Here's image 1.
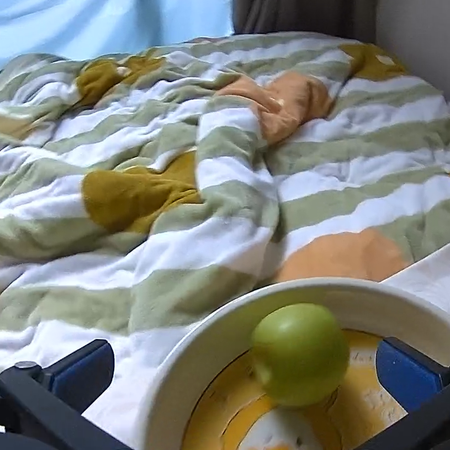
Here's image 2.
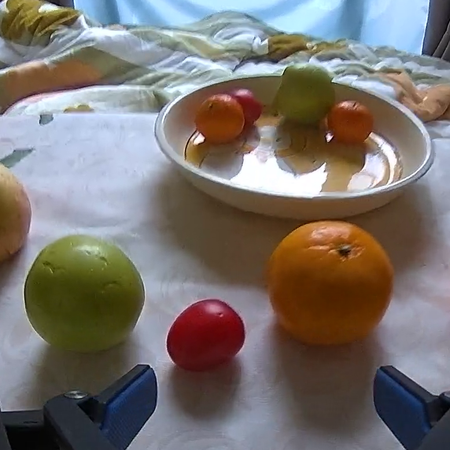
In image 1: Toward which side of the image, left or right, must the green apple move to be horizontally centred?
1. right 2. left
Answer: 2
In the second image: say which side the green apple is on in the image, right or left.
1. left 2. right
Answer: 1
